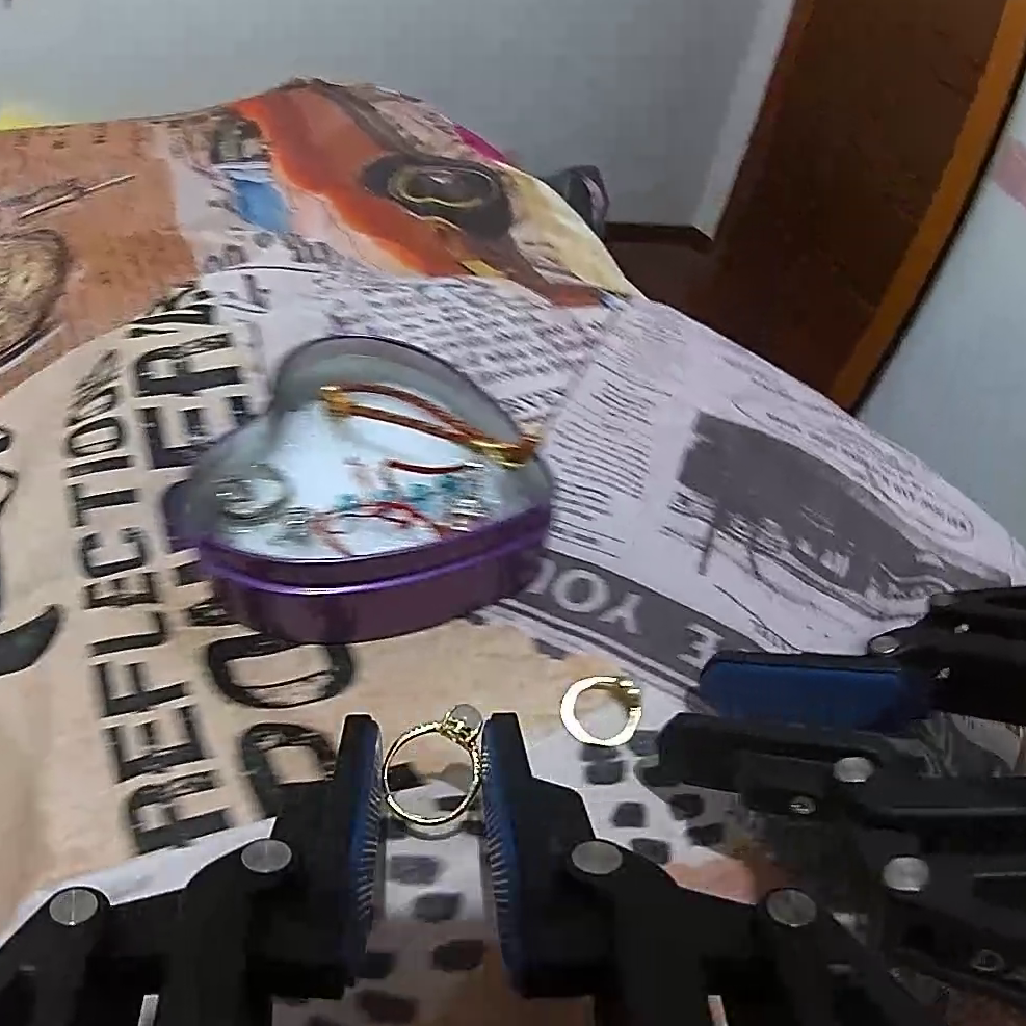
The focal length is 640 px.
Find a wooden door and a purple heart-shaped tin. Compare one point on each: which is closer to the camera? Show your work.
Wooden door: pixel (882, 114), depth: about 107.1 cm
Purple heart-shaped tin: pixel (372, 593), depth: about 16.0 cm
Compare the depths: 16.0 < 107.1
Closer: purple heart-shaped tin
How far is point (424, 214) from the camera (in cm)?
53.2
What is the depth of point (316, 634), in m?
0.17
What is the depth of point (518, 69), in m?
1.21
